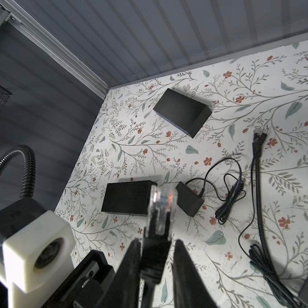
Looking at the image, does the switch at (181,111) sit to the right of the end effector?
yes
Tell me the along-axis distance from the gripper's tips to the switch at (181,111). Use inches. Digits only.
12.6
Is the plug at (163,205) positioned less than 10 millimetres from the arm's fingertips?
no
